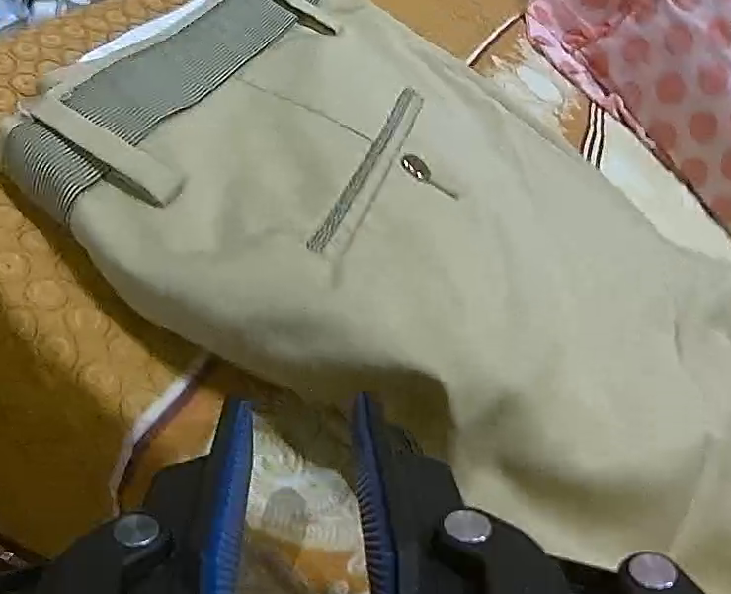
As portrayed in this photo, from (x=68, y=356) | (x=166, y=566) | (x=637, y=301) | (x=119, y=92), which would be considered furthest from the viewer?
(x=637, y=301)

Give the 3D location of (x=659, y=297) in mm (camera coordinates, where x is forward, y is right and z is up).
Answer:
(281, 148, -2)

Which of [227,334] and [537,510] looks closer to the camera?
[227,334]

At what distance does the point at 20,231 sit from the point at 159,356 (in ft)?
0.174

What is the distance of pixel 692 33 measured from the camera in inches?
17.23

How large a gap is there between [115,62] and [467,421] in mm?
159

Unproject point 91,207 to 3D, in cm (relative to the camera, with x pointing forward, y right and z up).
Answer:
(14.8, -7.2, 2.3)

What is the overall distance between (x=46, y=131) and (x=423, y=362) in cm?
12.5

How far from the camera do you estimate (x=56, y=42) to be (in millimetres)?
190

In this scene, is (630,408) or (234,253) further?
(630,408)

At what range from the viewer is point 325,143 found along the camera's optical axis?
8.12 inches

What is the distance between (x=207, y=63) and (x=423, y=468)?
0.556 feet

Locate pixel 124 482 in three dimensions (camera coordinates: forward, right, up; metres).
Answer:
(0.153, -0.065, -0.052)

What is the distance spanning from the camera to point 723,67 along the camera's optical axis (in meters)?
0.437

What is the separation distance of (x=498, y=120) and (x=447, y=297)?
0.486 ft

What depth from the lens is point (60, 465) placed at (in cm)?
17.3

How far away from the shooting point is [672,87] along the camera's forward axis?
46.5 centimetres

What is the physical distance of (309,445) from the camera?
0.538 feet

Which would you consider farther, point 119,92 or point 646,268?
point 646,268

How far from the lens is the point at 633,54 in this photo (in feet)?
1.557

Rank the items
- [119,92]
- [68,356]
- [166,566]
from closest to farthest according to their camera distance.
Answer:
[166,566], [68,356], [119,92]

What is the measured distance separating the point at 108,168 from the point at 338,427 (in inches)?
3.83

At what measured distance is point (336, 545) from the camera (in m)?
0.151
